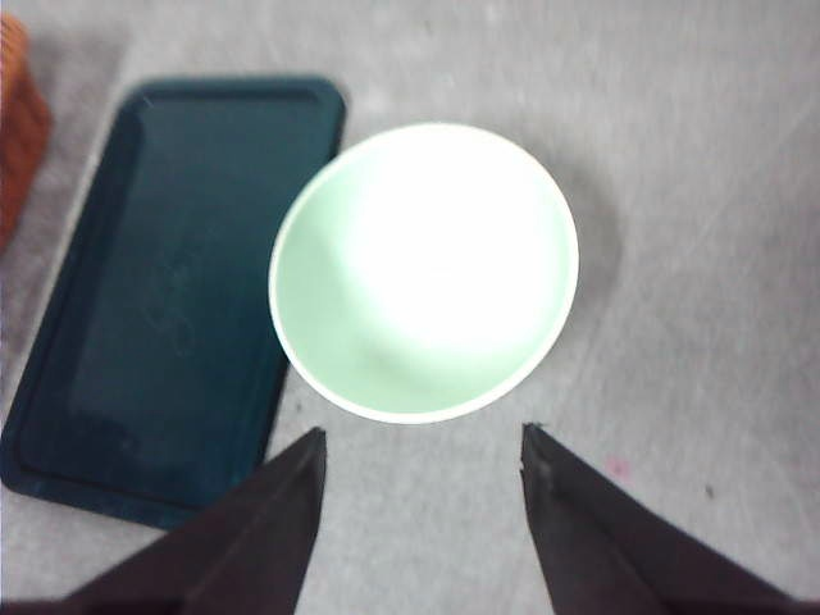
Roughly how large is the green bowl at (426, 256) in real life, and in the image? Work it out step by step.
True size ≈ 13.9 cm
Opposite edges: (312, 385), (536, 161)
Apparent size = √((536 − 312)² + (385 − 161)²) = 317 px
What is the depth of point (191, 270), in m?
0.335
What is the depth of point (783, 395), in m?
0.248
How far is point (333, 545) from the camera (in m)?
0.278
